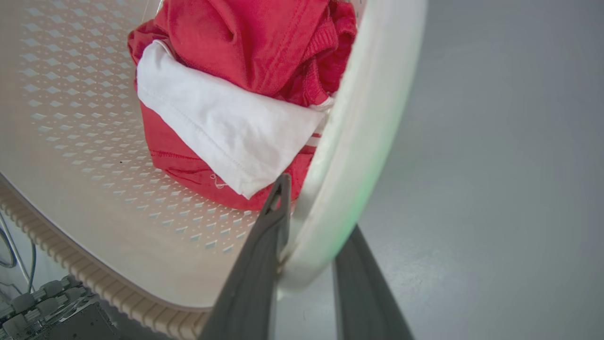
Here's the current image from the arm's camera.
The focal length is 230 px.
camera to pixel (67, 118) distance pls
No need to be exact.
The camera is 21 cm from pixel (67, 118).
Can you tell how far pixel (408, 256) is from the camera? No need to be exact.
Approximately 23 cm.
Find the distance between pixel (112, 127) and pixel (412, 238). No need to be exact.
Roughly 32 cm in a straight line.
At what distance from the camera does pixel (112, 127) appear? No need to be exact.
It's roughly 23 cm from the lens.
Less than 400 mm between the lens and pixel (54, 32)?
Yes
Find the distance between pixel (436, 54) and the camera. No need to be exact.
That's 20 cm.
